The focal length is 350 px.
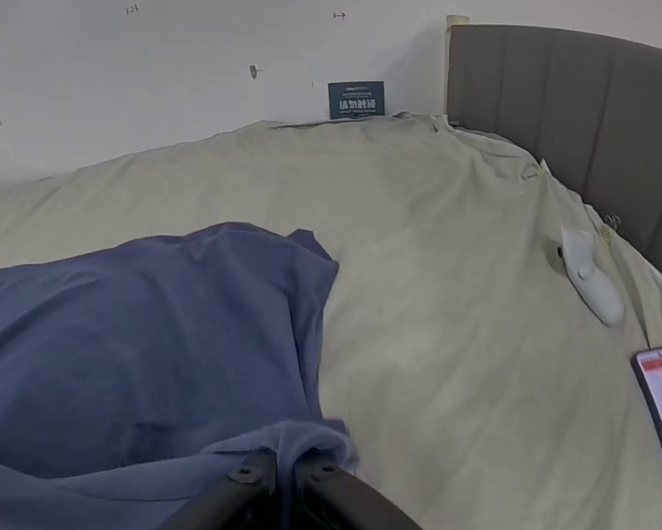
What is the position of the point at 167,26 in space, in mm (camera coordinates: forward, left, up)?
(827, 461, 737)

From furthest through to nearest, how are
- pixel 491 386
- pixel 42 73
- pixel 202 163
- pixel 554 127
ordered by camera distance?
pixel 42 73 → pixel 202 163 → pixel 554 127 → pixel 491 386

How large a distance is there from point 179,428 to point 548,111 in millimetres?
733

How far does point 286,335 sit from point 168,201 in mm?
419

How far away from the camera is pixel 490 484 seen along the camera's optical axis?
0.674 feet

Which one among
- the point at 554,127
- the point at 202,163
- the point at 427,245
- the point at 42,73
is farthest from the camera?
the point at 42,73

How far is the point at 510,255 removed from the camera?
401mm

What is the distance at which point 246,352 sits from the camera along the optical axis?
0.943ft

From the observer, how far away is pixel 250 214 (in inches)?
20.00

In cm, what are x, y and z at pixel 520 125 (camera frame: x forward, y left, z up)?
(63.5, -39.7, 29.3)

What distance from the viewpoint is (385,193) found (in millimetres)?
538

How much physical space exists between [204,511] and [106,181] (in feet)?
2.93

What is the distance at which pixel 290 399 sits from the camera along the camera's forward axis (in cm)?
25.5

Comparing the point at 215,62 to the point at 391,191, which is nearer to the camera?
the point at 391,191

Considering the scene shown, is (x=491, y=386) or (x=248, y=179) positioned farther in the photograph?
(x=248, y=179)

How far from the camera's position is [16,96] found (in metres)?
0.80

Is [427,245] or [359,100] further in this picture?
[359,100]

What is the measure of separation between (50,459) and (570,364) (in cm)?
48.6

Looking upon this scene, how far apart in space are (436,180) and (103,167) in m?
0.91

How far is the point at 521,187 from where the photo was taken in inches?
21.15

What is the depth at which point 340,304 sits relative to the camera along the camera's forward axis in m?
0.35

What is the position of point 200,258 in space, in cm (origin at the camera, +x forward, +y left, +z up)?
(37.4, 14.5, 0.8)

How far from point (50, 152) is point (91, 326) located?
1.08m
